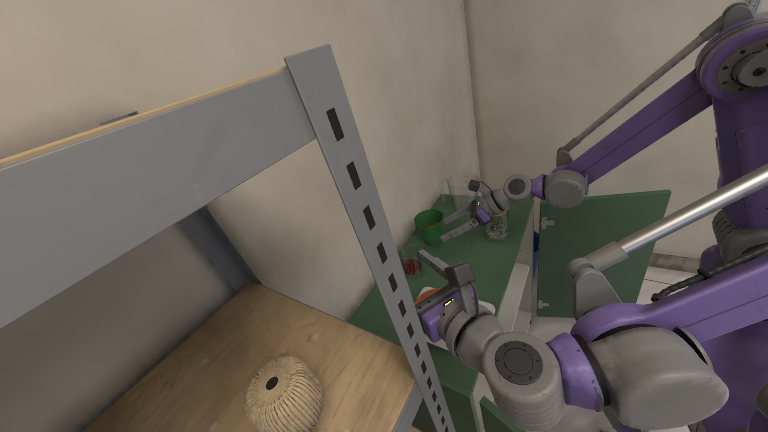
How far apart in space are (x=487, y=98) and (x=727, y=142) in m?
1.213

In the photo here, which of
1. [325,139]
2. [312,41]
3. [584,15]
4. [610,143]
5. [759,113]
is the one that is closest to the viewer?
[325,139]

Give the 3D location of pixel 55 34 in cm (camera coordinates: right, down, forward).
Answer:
(-41.9, -23.1, 35.8)

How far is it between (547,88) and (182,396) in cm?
172.0

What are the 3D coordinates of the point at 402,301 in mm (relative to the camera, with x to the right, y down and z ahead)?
(19, 86, 283)

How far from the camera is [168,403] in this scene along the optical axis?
40.5 centimetres

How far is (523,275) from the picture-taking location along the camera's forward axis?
49.73 inches

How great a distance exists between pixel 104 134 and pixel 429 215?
1.028 m

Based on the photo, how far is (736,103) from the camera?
0.426 meters

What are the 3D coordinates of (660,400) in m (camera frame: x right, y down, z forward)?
(0.218, 0.145, 0.221)

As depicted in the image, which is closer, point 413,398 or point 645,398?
point 645,398

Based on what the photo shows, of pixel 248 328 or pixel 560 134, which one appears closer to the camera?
pixel 248 328

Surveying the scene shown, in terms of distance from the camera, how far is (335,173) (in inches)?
7.44

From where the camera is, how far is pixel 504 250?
3.090ft

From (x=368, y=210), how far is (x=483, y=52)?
1.563 meters

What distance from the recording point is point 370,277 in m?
0.970

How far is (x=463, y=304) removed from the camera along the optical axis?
0.325 m

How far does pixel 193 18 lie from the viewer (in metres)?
0.476

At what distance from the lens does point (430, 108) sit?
1.197 metres

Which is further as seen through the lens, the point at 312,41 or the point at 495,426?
the point at 312,41

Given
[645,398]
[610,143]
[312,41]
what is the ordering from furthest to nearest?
[312,41] → [610,143] → [645,398]

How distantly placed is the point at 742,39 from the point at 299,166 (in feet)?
2.528

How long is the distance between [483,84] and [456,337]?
153.9 centimetres
